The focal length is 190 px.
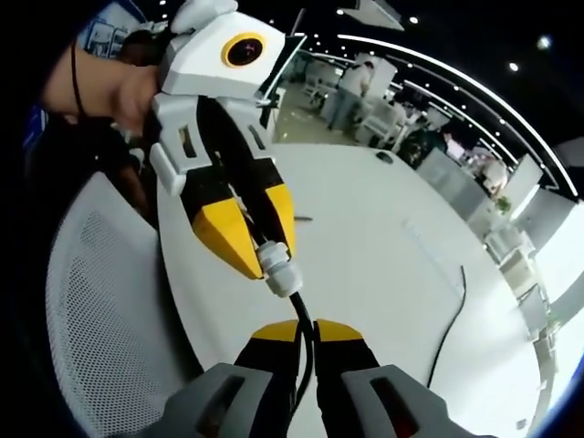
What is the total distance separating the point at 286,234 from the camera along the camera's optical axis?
113mm

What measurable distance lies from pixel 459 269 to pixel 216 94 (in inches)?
29.36

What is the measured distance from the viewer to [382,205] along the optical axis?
1.830ft

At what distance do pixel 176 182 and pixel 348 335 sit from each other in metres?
0.11

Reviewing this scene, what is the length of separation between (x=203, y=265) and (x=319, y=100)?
466.4 centimetres

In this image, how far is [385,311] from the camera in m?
0.31

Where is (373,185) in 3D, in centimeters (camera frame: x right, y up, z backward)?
(25.6, 14.4, -63.1)

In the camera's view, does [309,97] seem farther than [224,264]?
Yes

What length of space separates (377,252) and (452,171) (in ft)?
2.89

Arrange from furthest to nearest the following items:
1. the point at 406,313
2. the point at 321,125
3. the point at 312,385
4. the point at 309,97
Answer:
the point at 309,97, the point at 321,125, the point at 406,313, the point at 312,385

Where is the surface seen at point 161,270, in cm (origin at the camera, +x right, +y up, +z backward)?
(-22.5, -7.1, -25.0)

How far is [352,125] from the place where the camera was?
3330mm

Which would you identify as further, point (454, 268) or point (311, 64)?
point (311, 64)

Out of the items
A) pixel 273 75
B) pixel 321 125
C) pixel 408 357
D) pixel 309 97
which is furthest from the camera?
pixel 309 97

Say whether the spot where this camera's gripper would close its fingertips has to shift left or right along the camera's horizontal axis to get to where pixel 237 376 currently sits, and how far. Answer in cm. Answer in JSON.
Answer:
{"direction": "left", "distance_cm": 2.5}

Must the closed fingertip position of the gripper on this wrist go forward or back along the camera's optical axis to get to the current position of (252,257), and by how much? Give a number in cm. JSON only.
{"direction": "back", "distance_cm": 2.9}

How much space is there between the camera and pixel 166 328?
0.19 meters

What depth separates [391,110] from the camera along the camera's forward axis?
7.557 feet

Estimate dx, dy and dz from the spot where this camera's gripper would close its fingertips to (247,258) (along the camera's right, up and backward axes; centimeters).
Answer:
(-3.1, 4.6, 3.1)

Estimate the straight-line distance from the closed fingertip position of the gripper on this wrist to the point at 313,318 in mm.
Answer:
167

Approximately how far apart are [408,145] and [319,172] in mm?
2201

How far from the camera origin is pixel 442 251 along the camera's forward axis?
507mm

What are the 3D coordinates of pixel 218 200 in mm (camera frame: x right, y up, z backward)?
(-41, 13, -90)

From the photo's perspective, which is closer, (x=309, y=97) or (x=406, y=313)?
(x=406, y=313)

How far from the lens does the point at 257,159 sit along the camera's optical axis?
0.12m

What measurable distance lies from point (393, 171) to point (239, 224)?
91.1 centimetres

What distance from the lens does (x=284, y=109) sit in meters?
3.47
